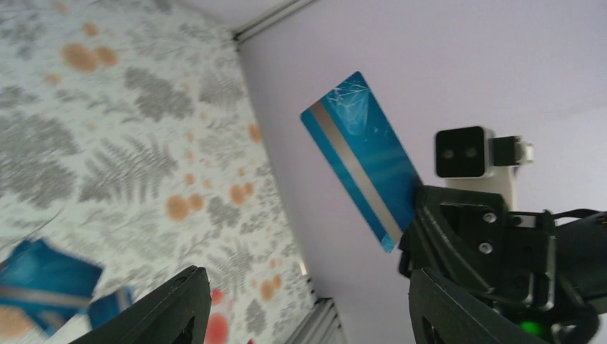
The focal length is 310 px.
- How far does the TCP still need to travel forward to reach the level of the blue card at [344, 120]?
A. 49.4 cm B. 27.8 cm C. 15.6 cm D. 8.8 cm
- D
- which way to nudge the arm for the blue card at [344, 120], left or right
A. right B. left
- A
